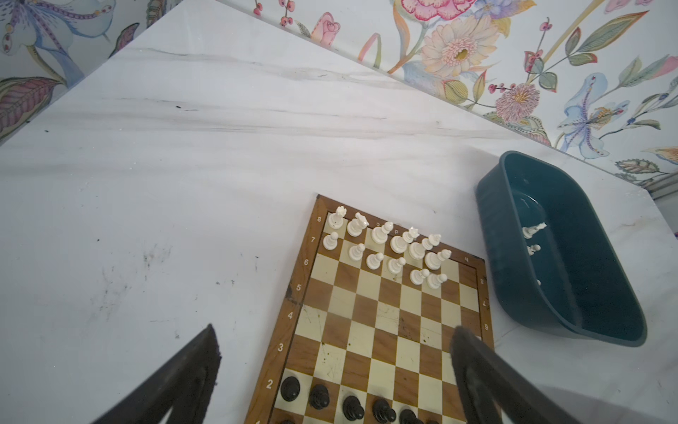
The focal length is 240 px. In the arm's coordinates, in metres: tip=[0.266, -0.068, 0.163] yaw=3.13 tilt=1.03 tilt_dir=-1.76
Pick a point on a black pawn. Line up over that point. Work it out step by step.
Black pawn: at (319, 399)
Where the gripper would land: (288, 351)
Gap right in the image ≈ 0.024 m
Gap up in the image ≈ -0.032 m
Image right, in the arm's axes = (cos(yaw), sin(yaw)) = (cos(3.13), sin(3.13)) = (-1.000, 0.012)
Image up, in the arm's axes = (-sin(yaw), cos(yaw)) = (-0.012, -1.000)
Move = gap right × image right + gap up × image up = 0.024 × (-1.000, 0.012) + (-0.032) × (-0.012, -1.000) = (-0.024, 0.032) m
Target = tip + move = (0.266, -0.068) + (-0.024, 0.032) = (0.242, -0.036) m
Length of the move = √((-0.024)² + 0.032²) = 0.040 m
Lined up already (within 0.02 m)? 0.040 ≥ 0.02, so no
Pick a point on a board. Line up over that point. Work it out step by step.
Board: at (363, 331)
Where the gripper would land: (288, 351)
Gap right in the image ≈ 0.072 m
Gap up in the image ≈ 0.015 m
Image right, in the arm's axes = (cos(yaw), sin(yaw)) = (cos(3.13), sin(3.13)) = (-1.000, 0.012)
Image up, in the arm's axes = (-sin(yaw), cos(yaw)) = (-0.012, -1.000)
Move = gap right × image right + gap up × image up = 0.072 × (-1.000, 0.012) + 0.015 × (-0.012, -1.000) = (-0.072, -0.014) m
Target = tip + move = (0.266, -0.068) + (-0.072, -0.014) = (0.194, -0.082) m
Length of the move = √((-0.072)² + (-0.014)²) = 0.073 m
Lined up already (within 0.02 m)? 0.073 ≥ 0.02, so no
